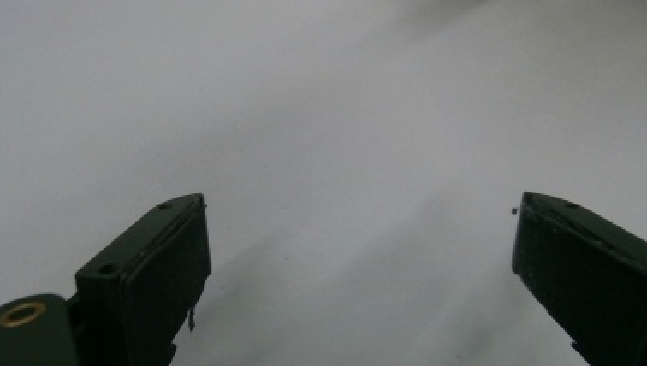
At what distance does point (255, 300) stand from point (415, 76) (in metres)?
0.115

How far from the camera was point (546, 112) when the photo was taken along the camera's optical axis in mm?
155

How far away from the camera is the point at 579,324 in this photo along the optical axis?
0.238ft

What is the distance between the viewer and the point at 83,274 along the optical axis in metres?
0.058

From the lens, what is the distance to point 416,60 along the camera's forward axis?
0.169 meters

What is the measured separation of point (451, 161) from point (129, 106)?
0.130 m

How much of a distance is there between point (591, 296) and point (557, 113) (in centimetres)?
10.9

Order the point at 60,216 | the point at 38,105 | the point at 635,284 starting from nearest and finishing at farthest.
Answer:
1. the point at 635,284
2. the point at 60,216
3. the point at 38,105

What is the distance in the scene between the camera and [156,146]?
0.465 ft

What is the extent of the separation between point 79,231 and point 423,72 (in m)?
0.148

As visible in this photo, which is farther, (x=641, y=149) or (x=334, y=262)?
(x=641, y=149)

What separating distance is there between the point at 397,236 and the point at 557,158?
7.3cm

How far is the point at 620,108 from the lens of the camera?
0.514 feet

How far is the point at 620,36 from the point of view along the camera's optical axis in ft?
0.593

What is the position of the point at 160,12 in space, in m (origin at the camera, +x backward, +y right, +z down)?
(-0.183, -0.080, -0.084)

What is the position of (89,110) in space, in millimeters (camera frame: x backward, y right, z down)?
(-150, -95, -30)

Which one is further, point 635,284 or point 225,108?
point 225,108

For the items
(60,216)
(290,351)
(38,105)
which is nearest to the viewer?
(290,351)

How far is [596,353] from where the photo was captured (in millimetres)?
69

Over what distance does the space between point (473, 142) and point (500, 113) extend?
0.021m

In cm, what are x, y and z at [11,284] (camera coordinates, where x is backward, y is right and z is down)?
(-11.3, -9.7, 3.2)

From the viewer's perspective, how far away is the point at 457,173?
138mm

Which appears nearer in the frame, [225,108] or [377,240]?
[377,240]
